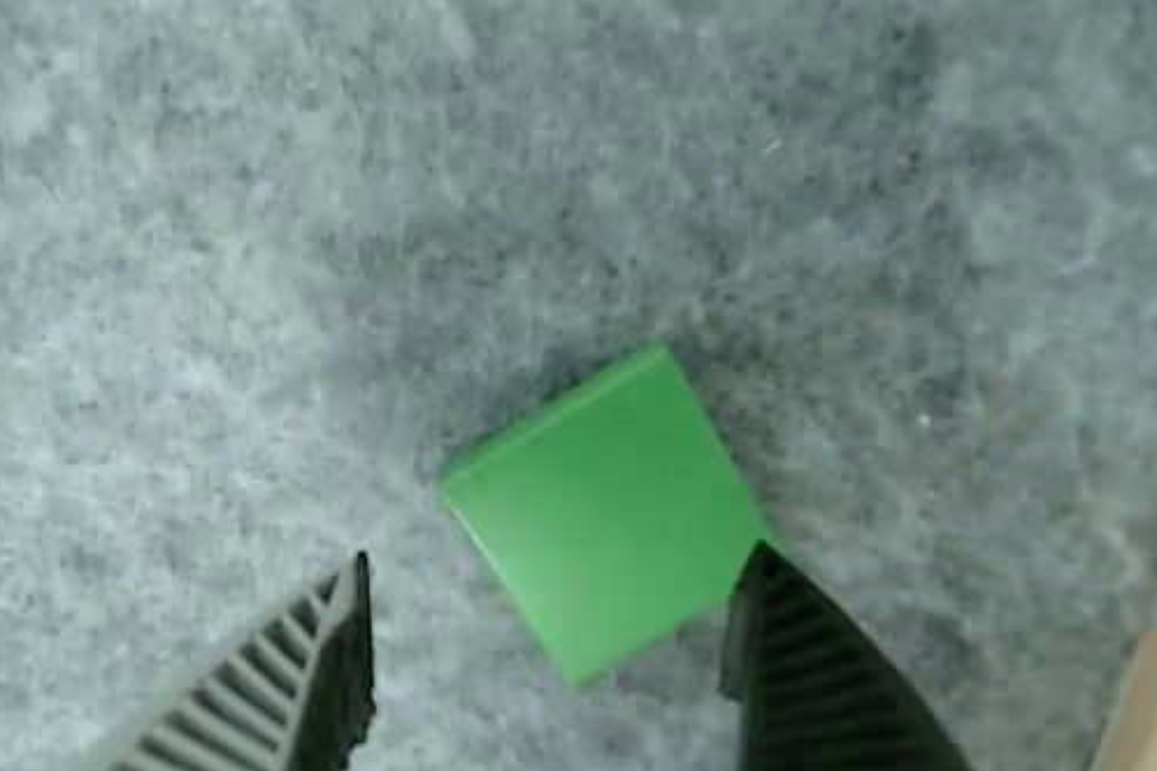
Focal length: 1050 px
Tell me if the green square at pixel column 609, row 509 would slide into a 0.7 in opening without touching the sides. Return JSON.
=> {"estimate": false}
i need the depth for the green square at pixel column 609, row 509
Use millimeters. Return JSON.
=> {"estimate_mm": 140}
